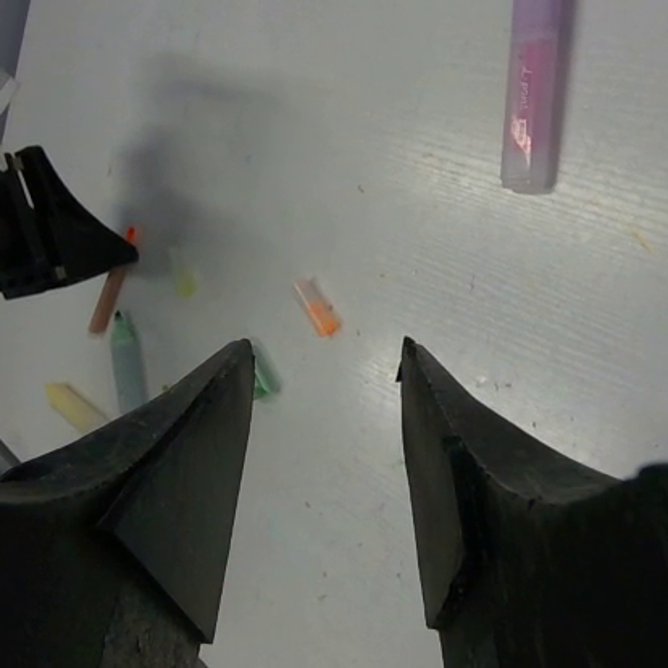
Tell me how far into the scene the pink-purple pen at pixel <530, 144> sits, measured from the camera. Report lengths in cm.
Looks like 31.1 cm.
How much more forward travel do the fingers need to be level with the translucent orange pen cap at pixel <321, 313>? Report lengths in cm.
About 15.5 cm.
how far left-right is the translucent orange pen cap at pixel <321, 313> relative to the hand
Report lengths in cm.
For the translucent orange pen cap at pixel <321, 313>: 1.1 cm to the left.
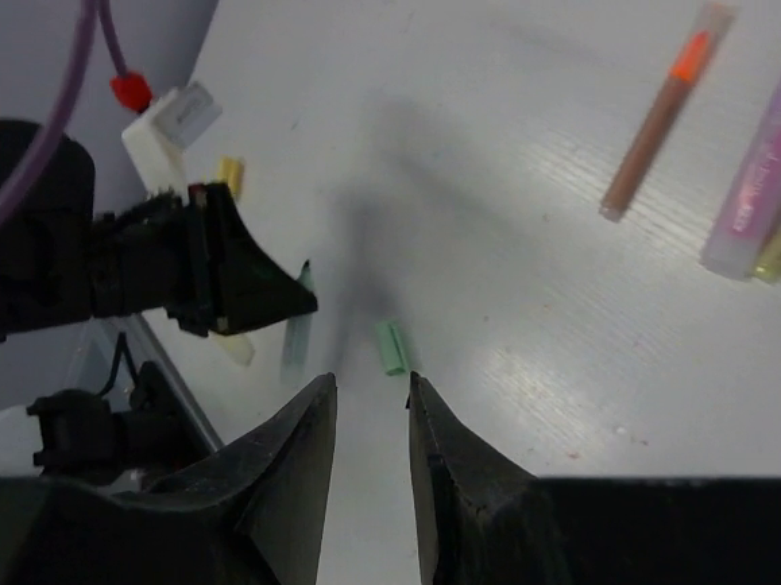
Tell me how far into the scene the orange pen sits, measured from the camera. Report lengths in cm.
Looks like 28.2 cm.
how far left-right is the orange pen relative to the hand
Report lengths in cm.
For the orange pen: 17.7 cm to the right.
